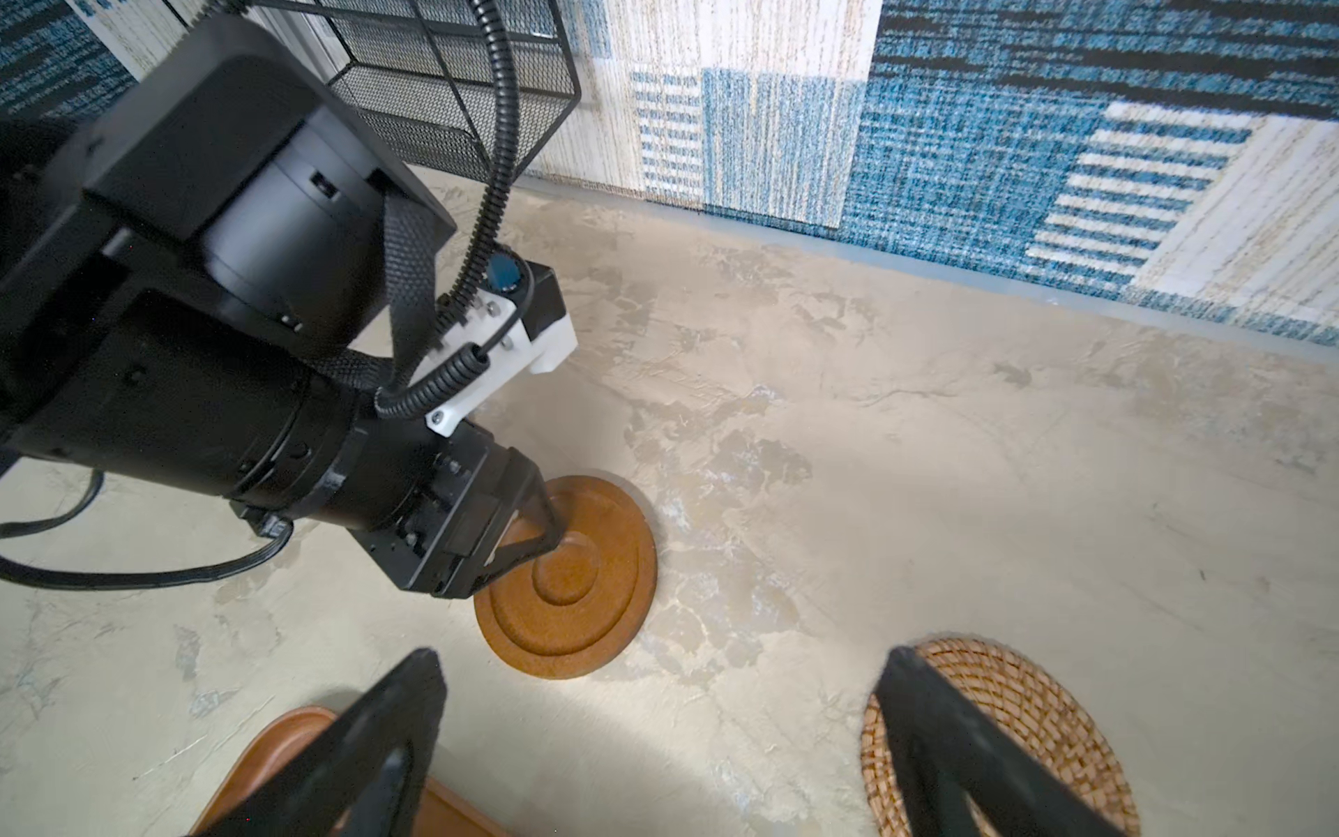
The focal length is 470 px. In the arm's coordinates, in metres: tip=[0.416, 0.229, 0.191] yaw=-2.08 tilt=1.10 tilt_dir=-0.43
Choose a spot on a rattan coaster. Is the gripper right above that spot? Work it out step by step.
Rattan coaster: pixel (1029, 724)
Spot straight below the gripper: (706, 736)
Gap right in the picture ≈ 0.147 m
Gap up in the picture ≈ 0.002 m
Picture right, in the arm's axes = (cos(yaw), sin(yaw)) = (cos(-2.08), sin(-2.08)) = (-0.487, -0.873)
Picture up, in the arm's axes = (-sin(yaw), cos(yaw)) = (0.873, -0.487)
Move = gap right * picture right + gap up * picture up = 0.147 * (-0.487, -0.873) + 0.002 * (0.873, -0.487) = (-0.070, -0.129) m
New position = tip + move = (0.416, 0.229) + (-0.070, -0.129) = (0.346, 0.100) m
Length of the move = sqrt((-0.070)^2 + (-0.129)^2) = 0.147 m
Lined up (within 0.02 m)? 0.147 >= 0.02, so no
